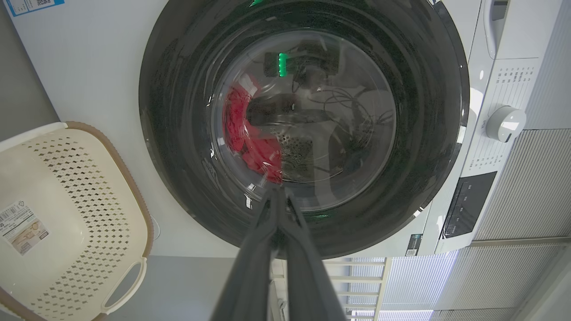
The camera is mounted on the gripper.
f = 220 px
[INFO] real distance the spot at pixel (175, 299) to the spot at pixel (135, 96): 69.8 centimeters.
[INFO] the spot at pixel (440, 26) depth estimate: 23.3 centimeters.
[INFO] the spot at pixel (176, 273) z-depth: 73.7 centimeters.
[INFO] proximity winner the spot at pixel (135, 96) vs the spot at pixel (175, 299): The spot at pixel (135, 96).
